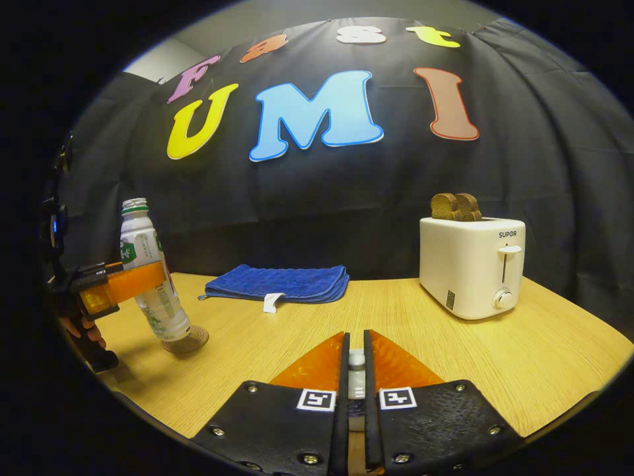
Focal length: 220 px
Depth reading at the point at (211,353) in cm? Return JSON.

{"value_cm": 22.7}

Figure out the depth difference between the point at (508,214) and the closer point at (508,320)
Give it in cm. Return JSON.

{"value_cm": 17.8}

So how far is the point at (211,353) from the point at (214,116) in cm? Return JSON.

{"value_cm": 72.7}

